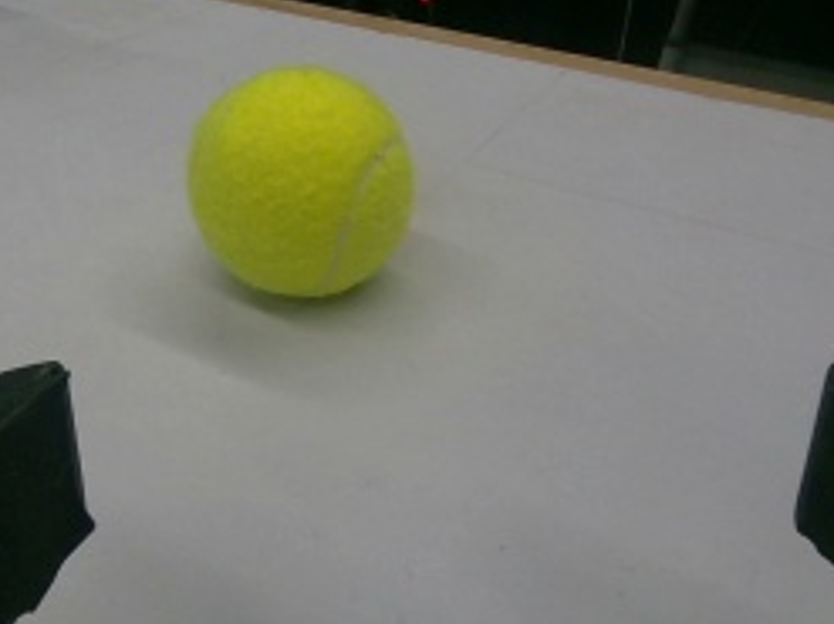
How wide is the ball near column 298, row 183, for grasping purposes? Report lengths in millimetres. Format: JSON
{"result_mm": 63}

